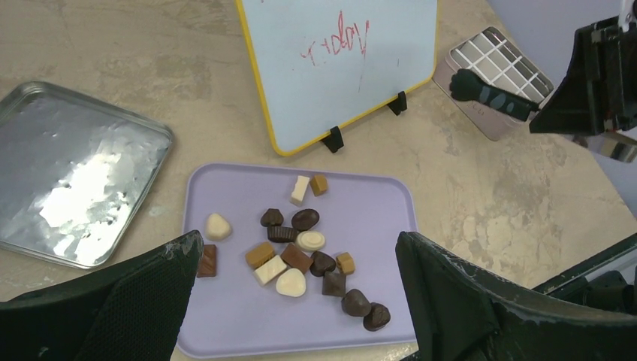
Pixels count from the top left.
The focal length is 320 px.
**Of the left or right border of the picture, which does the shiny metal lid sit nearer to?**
Left.

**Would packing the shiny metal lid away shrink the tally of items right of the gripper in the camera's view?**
No.

